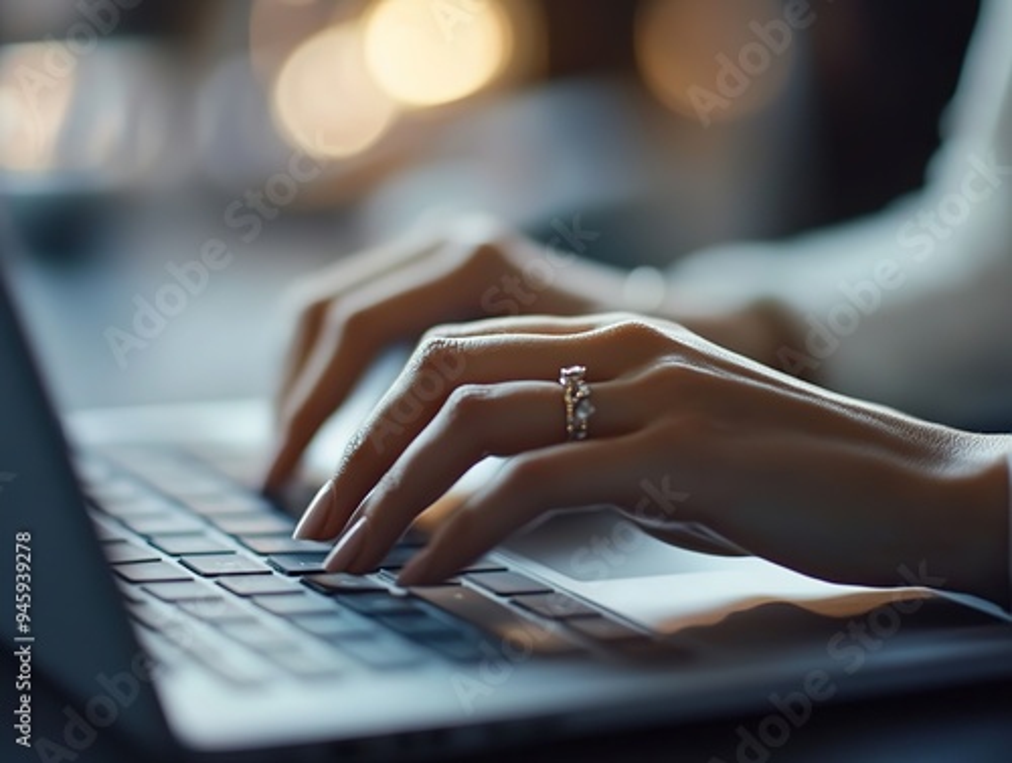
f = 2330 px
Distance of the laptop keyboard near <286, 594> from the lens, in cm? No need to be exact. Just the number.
50
